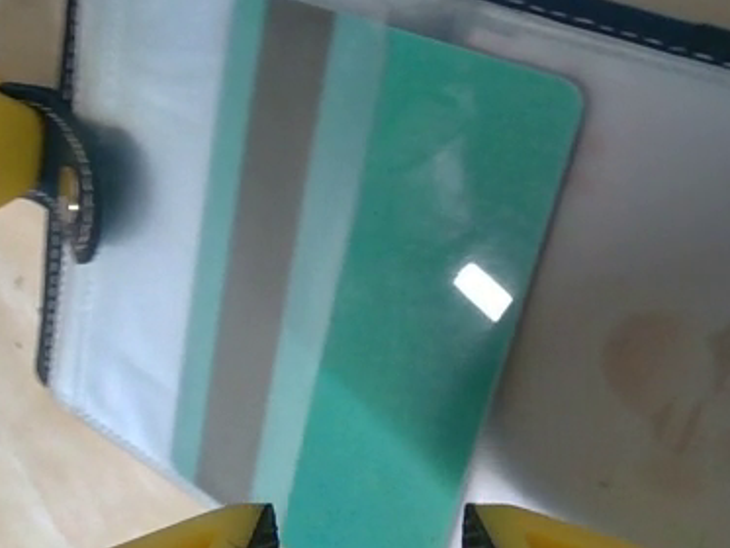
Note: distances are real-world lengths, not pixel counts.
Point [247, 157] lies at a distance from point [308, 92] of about 15mm.
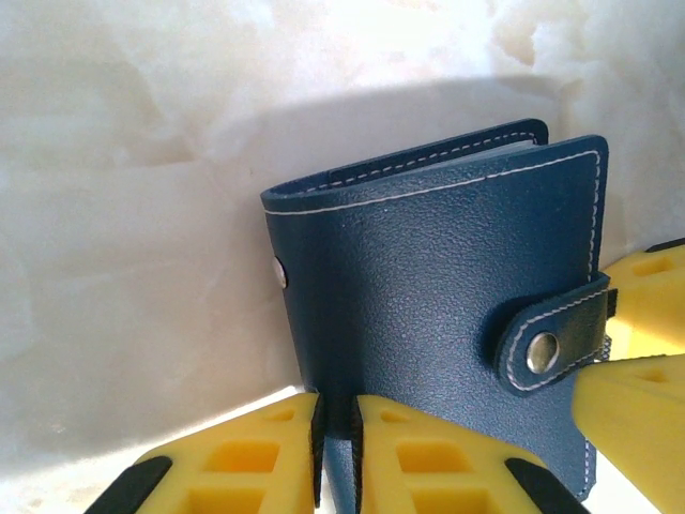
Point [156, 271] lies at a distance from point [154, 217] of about 11mm.
